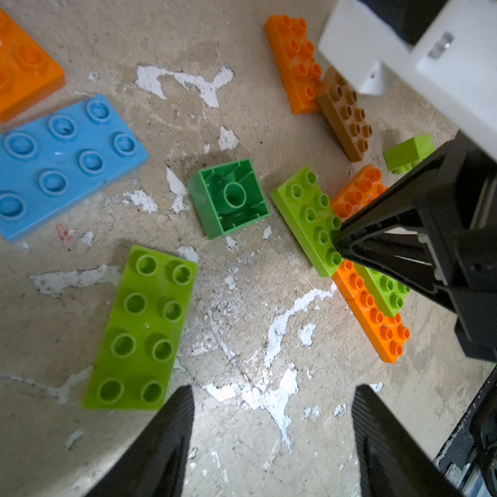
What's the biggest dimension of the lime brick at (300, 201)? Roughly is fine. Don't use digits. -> six centimetres
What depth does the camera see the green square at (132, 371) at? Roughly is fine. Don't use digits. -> twelve centimetres
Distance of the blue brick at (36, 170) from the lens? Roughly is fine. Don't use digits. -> eleven centimetres
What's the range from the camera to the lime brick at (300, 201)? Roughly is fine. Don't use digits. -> eighteen centimetres
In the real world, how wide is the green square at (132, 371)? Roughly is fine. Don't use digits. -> three centimetres
